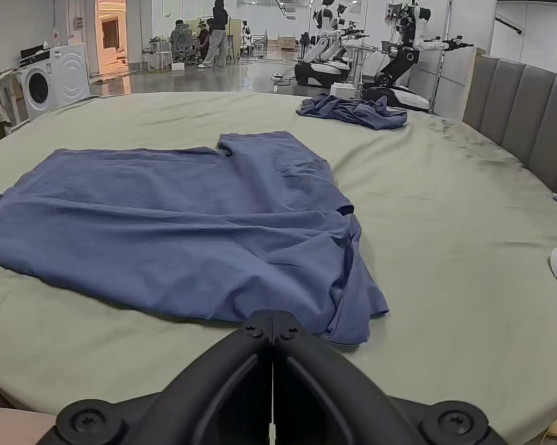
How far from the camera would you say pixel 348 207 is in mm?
345

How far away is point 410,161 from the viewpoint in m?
0.547

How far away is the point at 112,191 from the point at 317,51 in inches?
162.93

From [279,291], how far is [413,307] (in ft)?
0.472

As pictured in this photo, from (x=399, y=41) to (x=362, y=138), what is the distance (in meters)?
2.431

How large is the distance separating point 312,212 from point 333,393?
0.268m

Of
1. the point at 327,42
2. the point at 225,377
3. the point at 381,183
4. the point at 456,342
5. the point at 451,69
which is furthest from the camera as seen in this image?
the point at 327,42

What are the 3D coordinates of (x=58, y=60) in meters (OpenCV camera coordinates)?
(-2.221, -1.588, 1.702)

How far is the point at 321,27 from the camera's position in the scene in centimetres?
319.1

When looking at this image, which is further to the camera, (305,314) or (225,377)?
(305,314)

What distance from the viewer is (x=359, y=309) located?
0.219m

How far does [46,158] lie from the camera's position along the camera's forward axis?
46.3 centimetres

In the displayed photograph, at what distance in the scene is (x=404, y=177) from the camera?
1.586 ft

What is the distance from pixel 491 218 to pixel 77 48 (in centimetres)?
352.5

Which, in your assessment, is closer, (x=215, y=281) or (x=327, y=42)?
(x=215, y=281)

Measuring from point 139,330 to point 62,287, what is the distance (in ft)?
0.379

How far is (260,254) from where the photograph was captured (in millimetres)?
273

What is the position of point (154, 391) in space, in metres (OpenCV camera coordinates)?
(-0.094, 0.132, 0.166)

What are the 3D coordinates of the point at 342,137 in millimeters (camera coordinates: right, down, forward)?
(161, -210, 630)

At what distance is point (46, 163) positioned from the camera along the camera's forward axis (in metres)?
0.447

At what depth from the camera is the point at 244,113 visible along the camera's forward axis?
748 mm

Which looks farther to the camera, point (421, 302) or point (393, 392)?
point (421, 302)

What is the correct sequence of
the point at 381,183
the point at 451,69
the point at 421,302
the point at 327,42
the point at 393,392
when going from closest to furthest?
the point at 393,392, the point at 421,302, the point at 381,183, the point at 451,69, the point at 327,42
